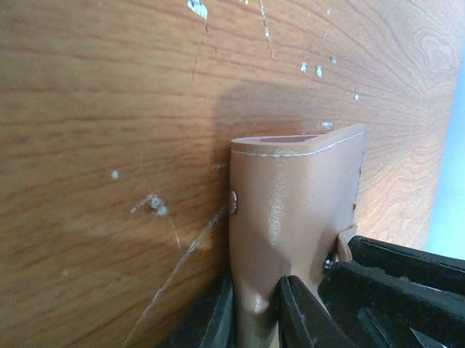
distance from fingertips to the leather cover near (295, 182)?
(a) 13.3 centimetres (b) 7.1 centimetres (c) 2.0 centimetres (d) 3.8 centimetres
(d)
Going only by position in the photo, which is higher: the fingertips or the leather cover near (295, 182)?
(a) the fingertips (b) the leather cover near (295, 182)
(b)
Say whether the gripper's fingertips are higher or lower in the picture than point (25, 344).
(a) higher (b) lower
(a)
